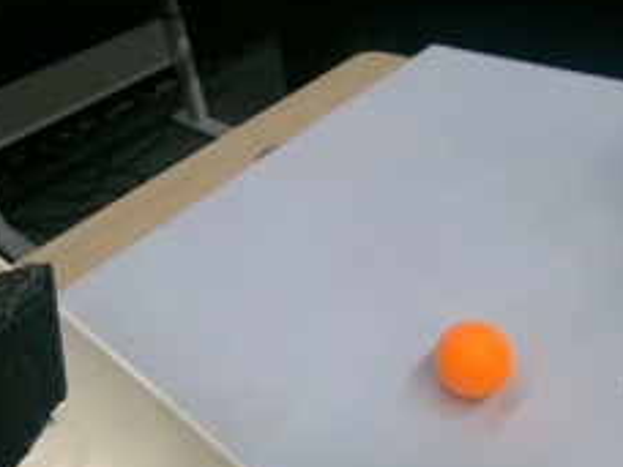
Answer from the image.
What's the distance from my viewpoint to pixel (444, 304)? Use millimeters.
390 millimeters
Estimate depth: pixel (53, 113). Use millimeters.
1906 millimeters
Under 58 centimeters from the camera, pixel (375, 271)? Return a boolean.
True
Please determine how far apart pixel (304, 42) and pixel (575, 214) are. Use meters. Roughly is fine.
1.29 meters
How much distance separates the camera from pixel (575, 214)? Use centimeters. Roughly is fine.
44 centimeters
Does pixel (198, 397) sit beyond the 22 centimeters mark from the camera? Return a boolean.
True
